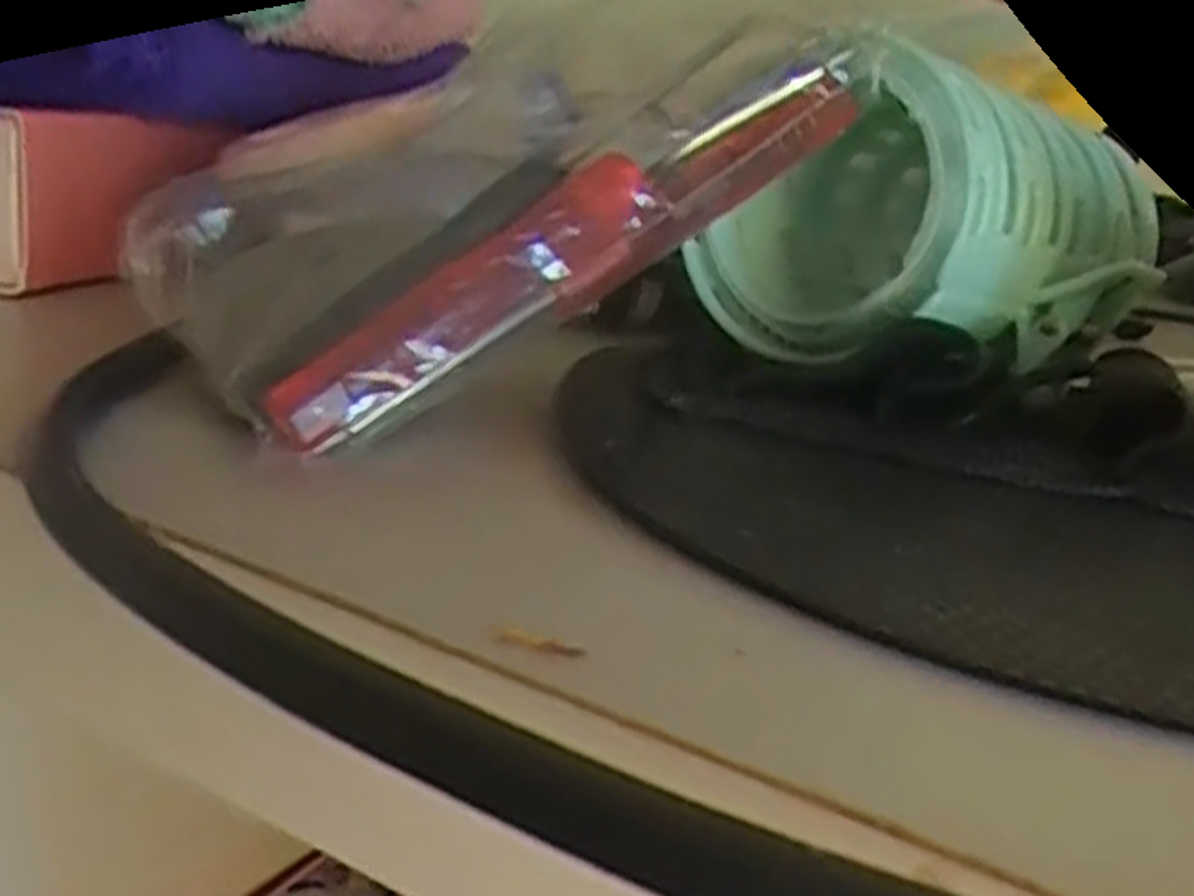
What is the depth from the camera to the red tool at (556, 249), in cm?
13.7
